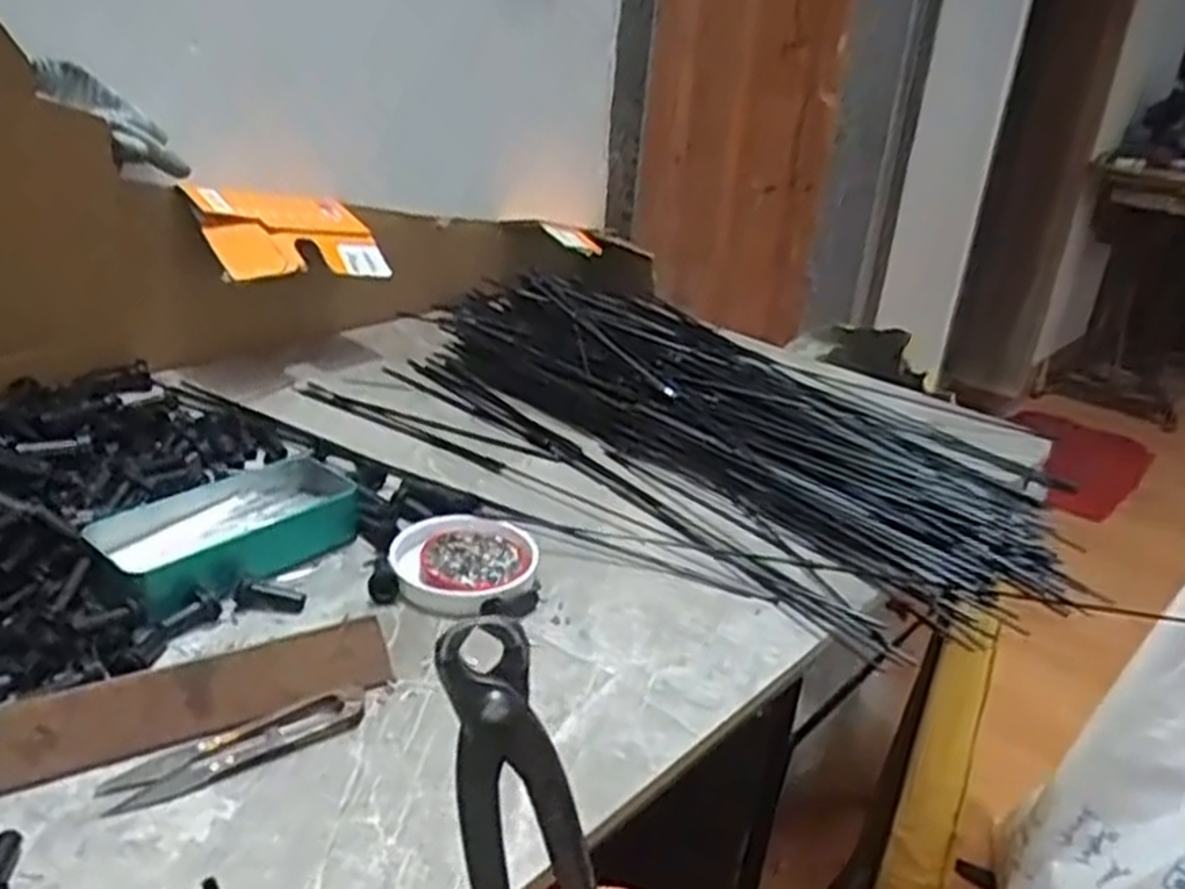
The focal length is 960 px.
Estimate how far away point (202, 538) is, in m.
0.574
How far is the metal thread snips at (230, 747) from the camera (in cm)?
44.4
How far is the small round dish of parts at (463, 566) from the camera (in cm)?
59.2
